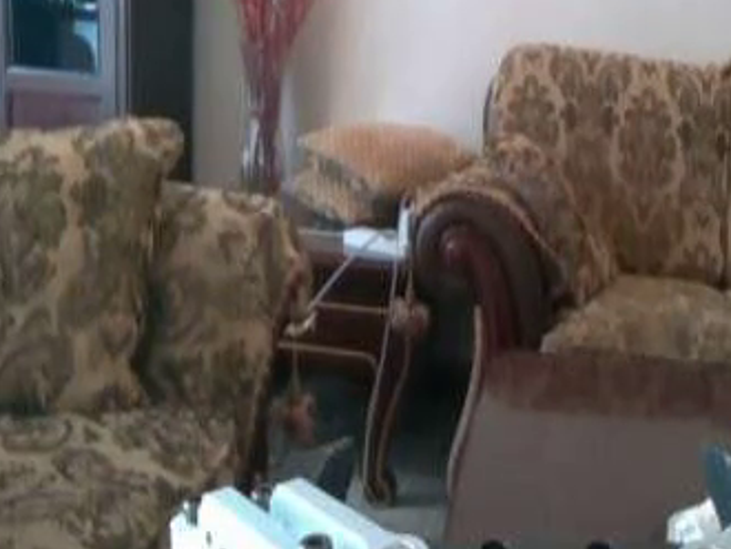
### How far back from the lens is the spot at (x=142, y=169)?
4.3 ft.

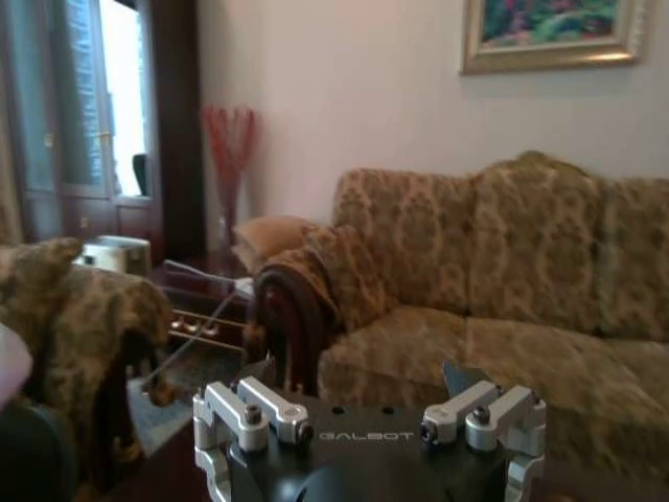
### How far back from the lens is the spot at (x=169, y=47)?
7.2 ft.

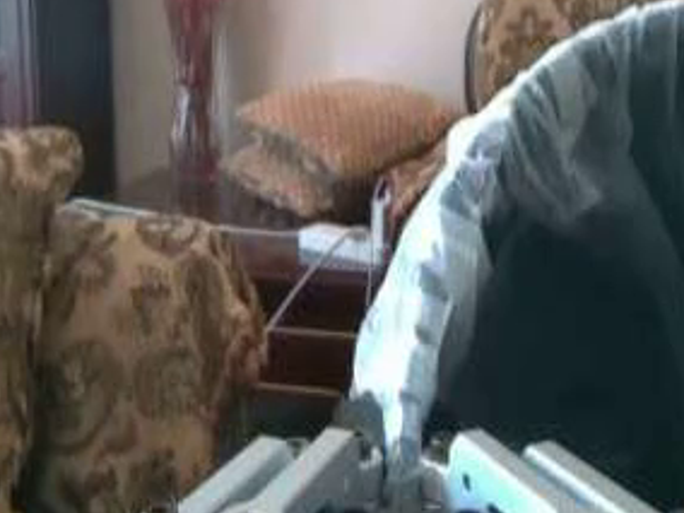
### How far back from the lens is the spot at (x=682, y=138)?
0.8 ft.

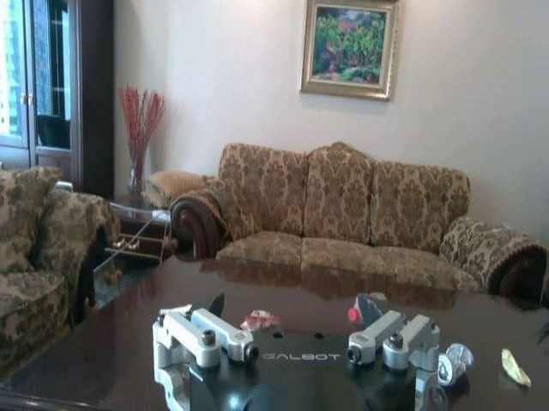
### How far back from the lens is the spot at (x=509, y=272)?
5.3 ft.

